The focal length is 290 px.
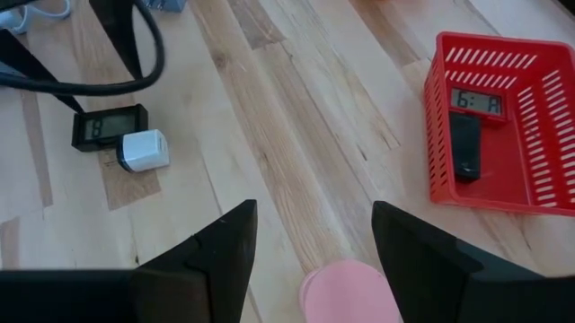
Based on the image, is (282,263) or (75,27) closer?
(282,263)

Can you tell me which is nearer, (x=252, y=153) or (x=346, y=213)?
(x=346, y=213)

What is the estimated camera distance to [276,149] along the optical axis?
10.75 inches

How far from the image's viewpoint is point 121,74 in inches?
12.00

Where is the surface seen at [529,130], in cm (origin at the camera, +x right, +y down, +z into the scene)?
(22.2, -3.0, 26.5)

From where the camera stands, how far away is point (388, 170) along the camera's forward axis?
0.871 ft

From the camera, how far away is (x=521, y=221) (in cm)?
24.9

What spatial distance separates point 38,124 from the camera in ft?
0.927

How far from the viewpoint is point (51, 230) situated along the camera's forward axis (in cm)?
24.5

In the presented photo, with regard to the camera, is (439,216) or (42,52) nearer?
(439,216)

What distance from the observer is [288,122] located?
28.4cm

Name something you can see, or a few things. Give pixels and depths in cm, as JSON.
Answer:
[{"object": "pink cylinder", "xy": [352, 293], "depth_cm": 13.8}, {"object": "white block", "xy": [145, 149], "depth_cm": 24.4}, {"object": "black bar", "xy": [464, 152], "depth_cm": 25.3}]

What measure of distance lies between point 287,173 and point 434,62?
165mm

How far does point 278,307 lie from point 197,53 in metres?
0.264

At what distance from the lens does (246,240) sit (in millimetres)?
88

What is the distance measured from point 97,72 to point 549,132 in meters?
0.435

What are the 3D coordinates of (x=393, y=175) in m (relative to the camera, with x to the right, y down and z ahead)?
(0.096, 0.011, 0.264)

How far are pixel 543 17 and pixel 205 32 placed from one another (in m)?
0.388
